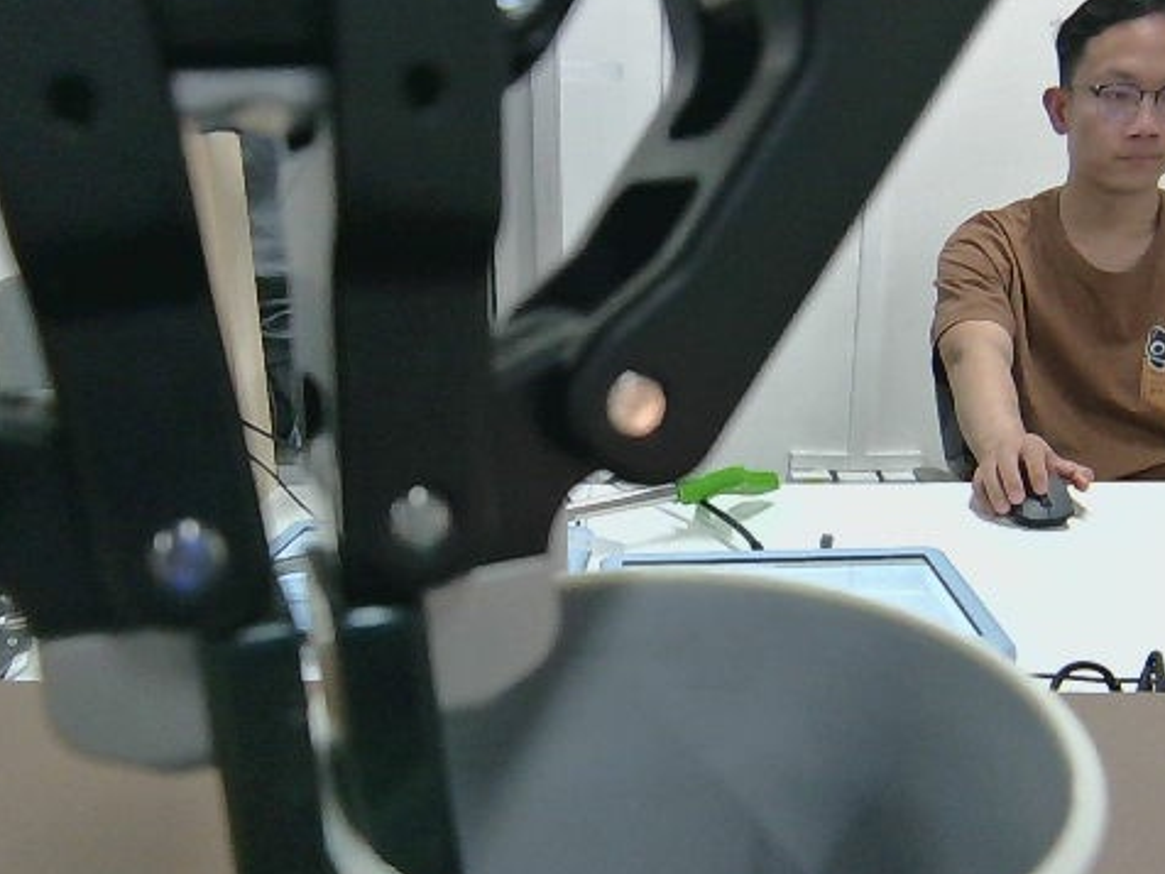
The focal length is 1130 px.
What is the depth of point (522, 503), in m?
0.104
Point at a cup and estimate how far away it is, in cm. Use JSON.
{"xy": [781, 833], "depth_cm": 15.9}
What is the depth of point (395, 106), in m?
0.084
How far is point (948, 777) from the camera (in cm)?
14.0
